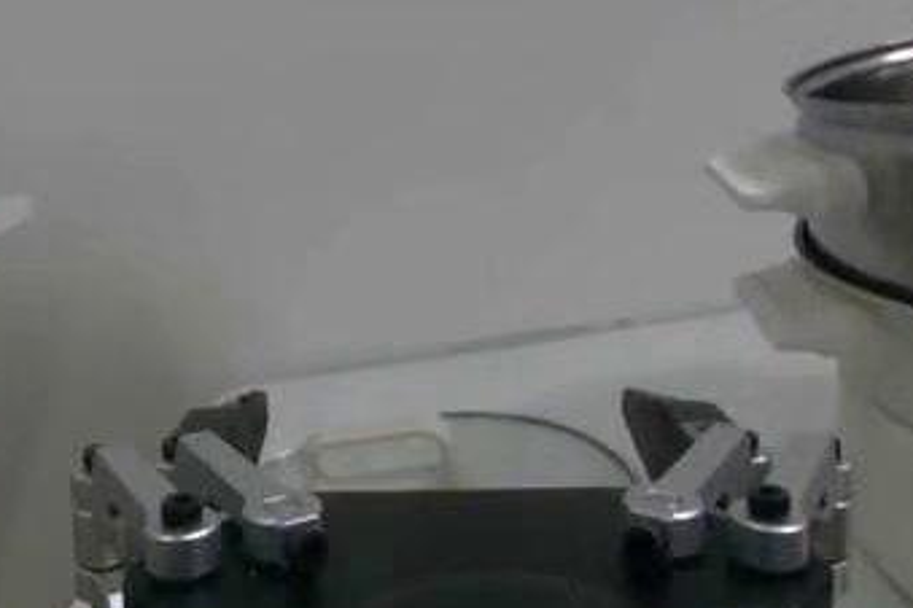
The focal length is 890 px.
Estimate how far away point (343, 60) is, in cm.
72.2
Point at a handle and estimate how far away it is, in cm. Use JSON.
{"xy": [779, 176], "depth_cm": 34.1}
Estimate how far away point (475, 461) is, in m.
0.570
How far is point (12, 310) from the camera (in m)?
0.794
